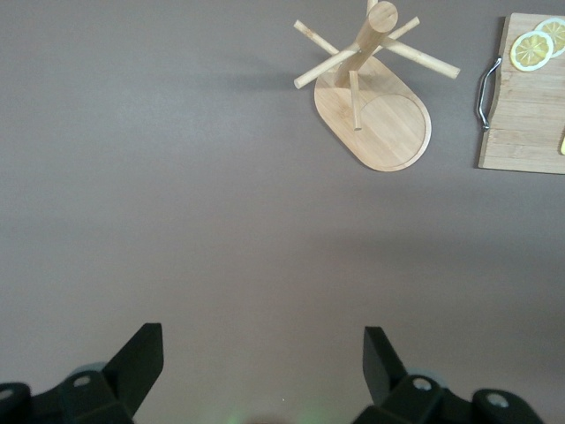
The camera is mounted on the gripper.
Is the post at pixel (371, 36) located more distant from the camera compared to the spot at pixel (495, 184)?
no

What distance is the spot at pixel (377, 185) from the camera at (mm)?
approx. 600mm

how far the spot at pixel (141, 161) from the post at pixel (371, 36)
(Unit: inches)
approx. 18in

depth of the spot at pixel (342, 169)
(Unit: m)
approx. 0.60m

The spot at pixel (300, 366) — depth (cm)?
approx. 68cm

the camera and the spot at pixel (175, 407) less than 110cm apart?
yes

